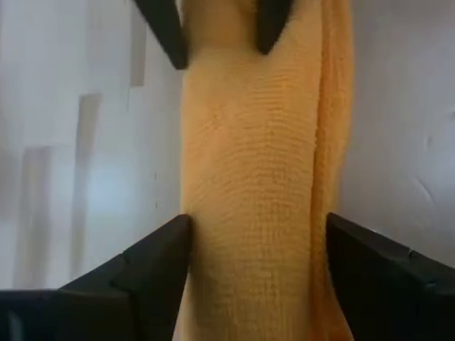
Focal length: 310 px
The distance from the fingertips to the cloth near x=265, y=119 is 3.7 cm.
